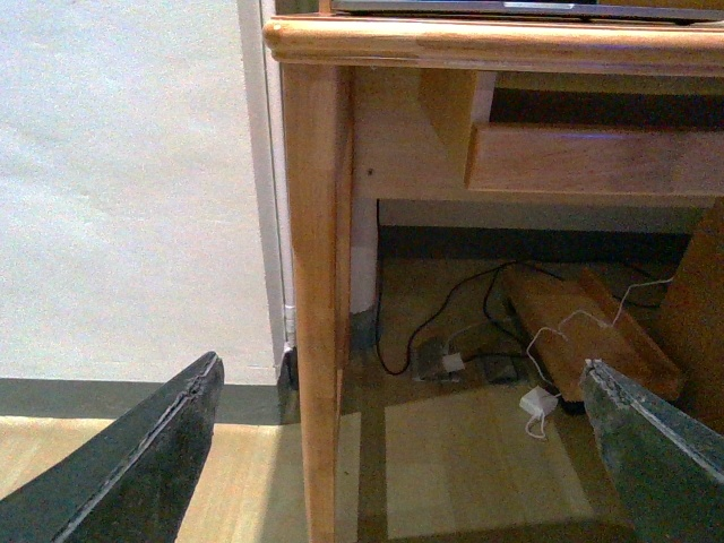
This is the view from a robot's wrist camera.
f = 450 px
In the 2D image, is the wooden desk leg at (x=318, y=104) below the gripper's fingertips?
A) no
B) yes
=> A
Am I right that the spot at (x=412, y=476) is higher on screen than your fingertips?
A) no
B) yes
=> A
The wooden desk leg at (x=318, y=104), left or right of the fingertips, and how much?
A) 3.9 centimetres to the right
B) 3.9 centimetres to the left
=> B
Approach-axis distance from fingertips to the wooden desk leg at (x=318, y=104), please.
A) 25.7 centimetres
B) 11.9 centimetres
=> A
